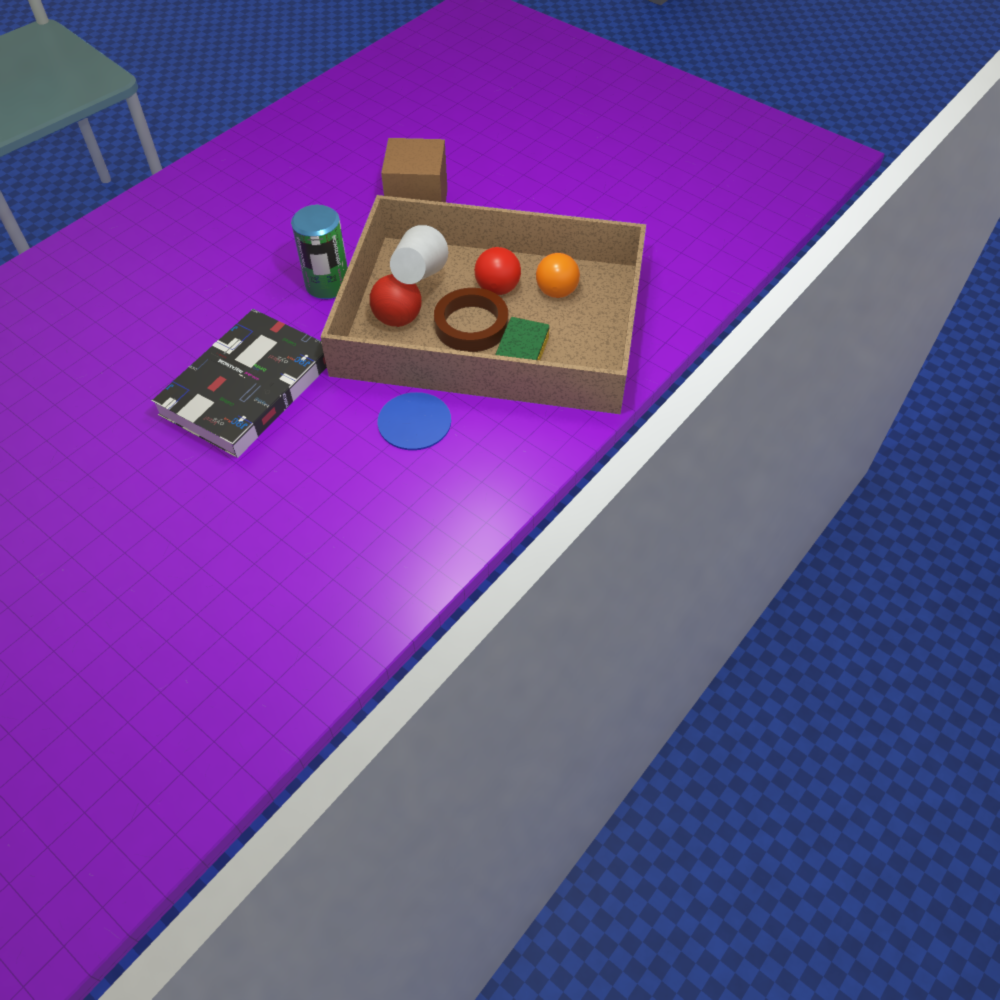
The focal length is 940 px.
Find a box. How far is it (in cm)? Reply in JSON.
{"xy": [415, 169], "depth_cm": 141.0}
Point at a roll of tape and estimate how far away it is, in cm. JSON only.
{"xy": [466, 301], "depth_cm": 135.6}
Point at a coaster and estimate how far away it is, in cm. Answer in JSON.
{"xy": [414, 421], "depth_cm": 124.0}
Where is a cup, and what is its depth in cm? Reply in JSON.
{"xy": [419, 254], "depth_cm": 125.3}
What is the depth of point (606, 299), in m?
1.375
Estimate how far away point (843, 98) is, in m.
2.950
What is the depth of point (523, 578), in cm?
59.4
